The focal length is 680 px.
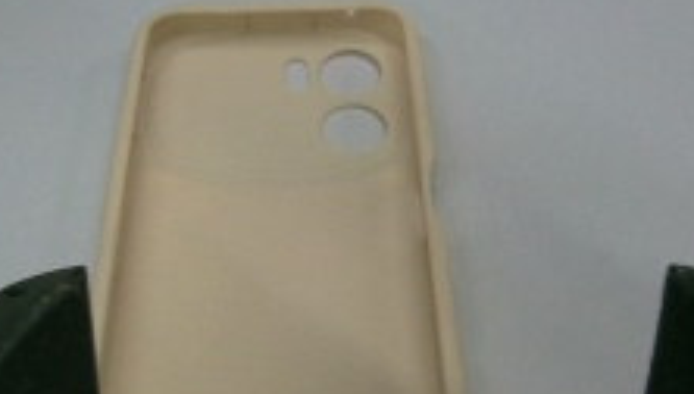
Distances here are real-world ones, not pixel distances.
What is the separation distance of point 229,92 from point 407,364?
0.313 ft

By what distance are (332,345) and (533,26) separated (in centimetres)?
12.6

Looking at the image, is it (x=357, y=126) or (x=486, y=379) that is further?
(x=357, y=126)

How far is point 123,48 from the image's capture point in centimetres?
20.8

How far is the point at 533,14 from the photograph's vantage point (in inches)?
8.84

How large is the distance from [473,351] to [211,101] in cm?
10.1

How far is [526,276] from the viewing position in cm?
16.7

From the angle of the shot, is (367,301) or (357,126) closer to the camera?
(367,301)

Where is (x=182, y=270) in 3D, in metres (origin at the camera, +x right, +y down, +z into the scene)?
(-0.040, 0.018, 0.163)

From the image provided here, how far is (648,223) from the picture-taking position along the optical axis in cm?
17.9

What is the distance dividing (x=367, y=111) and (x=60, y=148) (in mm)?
86

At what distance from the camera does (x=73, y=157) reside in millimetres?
182

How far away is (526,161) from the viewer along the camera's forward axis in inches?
7.43

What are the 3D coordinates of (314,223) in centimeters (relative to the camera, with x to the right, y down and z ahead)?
(-0.8, 0.7, 17.3)

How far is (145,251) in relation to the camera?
16.6 centimetres

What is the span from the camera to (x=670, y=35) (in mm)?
222

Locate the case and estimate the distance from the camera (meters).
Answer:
(279,351), 0.152 meters

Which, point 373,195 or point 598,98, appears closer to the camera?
point 373,195
